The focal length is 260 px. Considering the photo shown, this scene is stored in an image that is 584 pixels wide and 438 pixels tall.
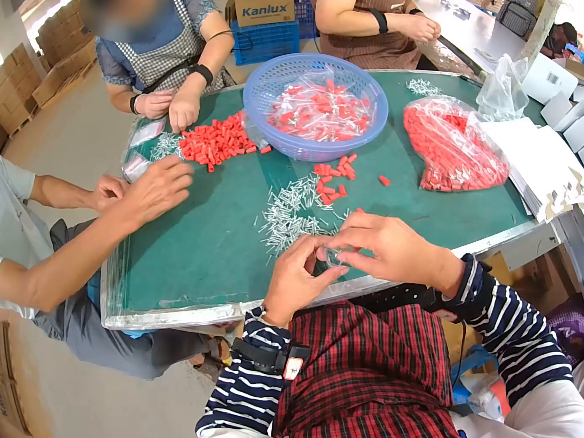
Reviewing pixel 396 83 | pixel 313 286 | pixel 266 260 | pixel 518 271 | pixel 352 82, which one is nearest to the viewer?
pixel 313 286

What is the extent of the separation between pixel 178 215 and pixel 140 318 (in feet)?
0.690

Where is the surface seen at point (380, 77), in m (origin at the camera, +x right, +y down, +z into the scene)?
(0.259, -0.433, 0.668)

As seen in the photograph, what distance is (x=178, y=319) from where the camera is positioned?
0.380 m

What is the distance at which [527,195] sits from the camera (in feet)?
1.293

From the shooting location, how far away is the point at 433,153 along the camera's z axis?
459mm

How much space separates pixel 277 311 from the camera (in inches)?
13.11

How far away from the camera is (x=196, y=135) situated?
533 mm

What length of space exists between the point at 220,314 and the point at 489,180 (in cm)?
57.8

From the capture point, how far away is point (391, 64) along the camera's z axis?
719 mm

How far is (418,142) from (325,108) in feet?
0.684

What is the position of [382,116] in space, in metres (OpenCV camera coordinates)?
(0.168, -0.198, 0.444)

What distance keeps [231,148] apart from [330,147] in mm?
219

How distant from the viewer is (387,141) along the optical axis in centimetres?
52.8

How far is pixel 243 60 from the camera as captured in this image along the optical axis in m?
1.929

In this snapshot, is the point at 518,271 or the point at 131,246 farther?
the point at 518,271

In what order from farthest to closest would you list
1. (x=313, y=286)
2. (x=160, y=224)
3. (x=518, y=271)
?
(x=518, y=271), (x=160, y=224), (x=313, y=286)

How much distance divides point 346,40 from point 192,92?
1.818 feet

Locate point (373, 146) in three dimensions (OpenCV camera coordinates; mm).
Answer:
(173, -157, 520)

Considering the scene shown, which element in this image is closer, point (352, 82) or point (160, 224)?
point (160, 224)

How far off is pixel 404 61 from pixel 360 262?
0.789m

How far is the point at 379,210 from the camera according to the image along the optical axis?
1.465 ft

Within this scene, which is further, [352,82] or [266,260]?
[352,82]
